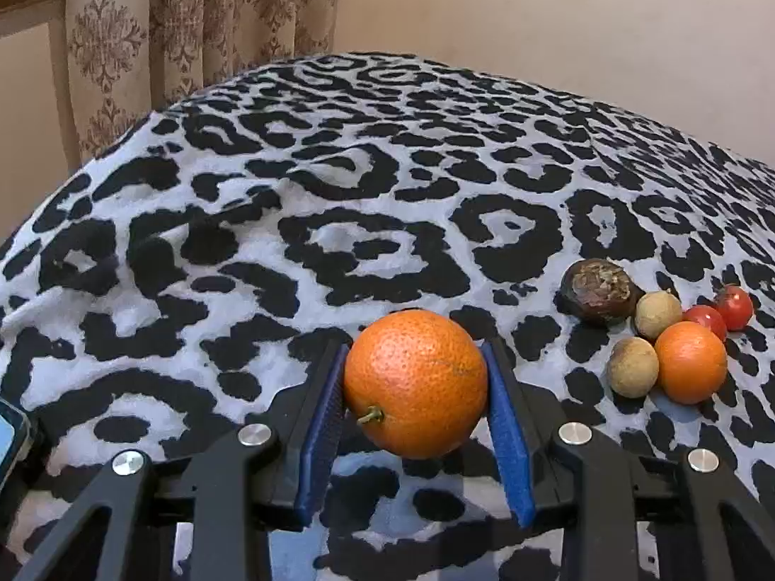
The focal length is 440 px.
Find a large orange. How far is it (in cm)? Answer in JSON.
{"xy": [417, 381], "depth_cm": 9.5}
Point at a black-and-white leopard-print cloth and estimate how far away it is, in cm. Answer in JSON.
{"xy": [299, 202], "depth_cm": 23.6}
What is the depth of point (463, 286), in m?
0.212
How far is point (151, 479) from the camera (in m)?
0.060
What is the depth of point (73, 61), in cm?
45.0
